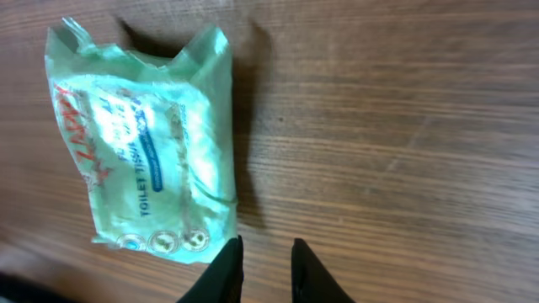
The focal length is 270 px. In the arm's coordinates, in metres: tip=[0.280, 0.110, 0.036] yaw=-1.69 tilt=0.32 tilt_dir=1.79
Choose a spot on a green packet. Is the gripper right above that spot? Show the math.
Green packet: at (143, 104)
Where the gripper would land: (296, 173)
Gap right in the image ≈ -0.057 m
Gap up in the image ≈ 0.039 m
Image right, in the arm's axes = (cos(yaw), sin(yaw)) = (cos(-1.69), sin(-1.69)) = (-0.119, -0.993)
Image up, in the arm's axes = (-sin(yaw), cos(yaw)) = (0.993, -0.119)
Move = gap right × image right + gap up × image up = -0.057 × (-0.119, -0.993) + 0.039 × (0.993, -0.119) = (0.046, 0.052) m
Target = tip + move = (0.280, 0.110) + (0.046, 0.052) = (0.326, 0.162) m
Length of the move = √(0.046² + 0.052²) = 0.069 m
Lined up (within 0.02 m)? 0.069 ≥ 0.02, so no
